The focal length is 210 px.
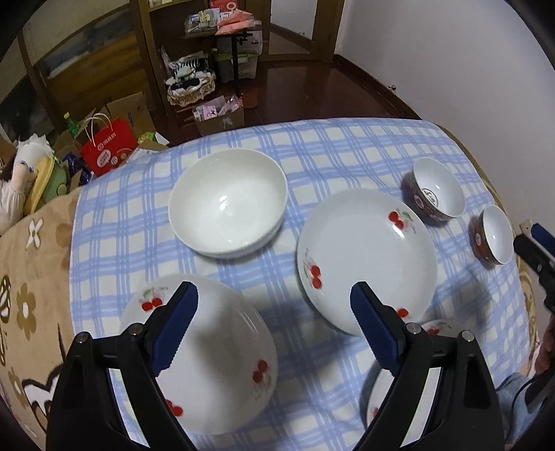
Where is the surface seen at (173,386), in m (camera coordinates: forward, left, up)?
(0.176, 0.119, -0.188)

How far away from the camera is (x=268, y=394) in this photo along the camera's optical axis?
16.2cm

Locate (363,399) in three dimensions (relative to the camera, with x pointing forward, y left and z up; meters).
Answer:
(0.175, -0.105, -0.206)

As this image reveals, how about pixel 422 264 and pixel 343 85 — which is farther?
pixel 343 85

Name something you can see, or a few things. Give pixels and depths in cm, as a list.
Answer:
- large white bowl (227, 201): 27.8 cm
- red paper bag (107, 149): 61.6 cm
- blue checked tablecloth (312, 146): 33.3 cm

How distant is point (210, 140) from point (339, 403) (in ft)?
1.393

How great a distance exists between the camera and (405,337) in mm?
62

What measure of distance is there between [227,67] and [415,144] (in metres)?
1.262

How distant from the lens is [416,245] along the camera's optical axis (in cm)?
24.9

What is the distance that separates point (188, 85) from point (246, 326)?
111.6cm

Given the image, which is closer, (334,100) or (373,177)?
(373,177)

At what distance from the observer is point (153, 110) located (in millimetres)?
962

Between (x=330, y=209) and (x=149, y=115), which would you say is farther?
(x=149, y=115)

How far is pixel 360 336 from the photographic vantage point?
0.212m

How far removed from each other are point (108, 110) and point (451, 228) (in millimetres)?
1436

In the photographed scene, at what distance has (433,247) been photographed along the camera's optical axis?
0.228 m

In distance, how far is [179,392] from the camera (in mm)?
174

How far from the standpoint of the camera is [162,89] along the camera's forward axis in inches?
34.40
